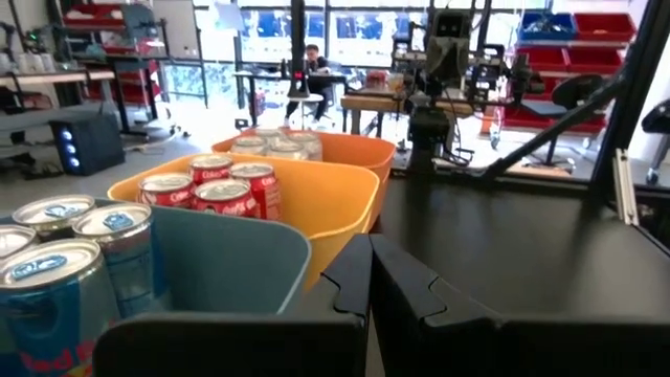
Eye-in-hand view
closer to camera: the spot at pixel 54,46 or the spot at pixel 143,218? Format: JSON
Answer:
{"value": "spot at pixel 143,218"}
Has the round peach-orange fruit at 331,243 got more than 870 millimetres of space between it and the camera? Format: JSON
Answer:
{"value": null}
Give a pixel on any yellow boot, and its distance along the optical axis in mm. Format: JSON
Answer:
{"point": null, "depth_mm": null}
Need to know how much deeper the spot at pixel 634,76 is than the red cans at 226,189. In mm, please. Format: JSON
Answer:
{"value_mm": 303}
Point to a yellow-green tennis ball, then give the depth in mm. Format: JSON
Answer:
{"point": null, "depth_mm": null}
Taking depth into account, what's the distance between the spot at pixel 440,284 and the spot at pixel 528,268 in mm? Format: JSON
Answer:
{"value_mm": 429}
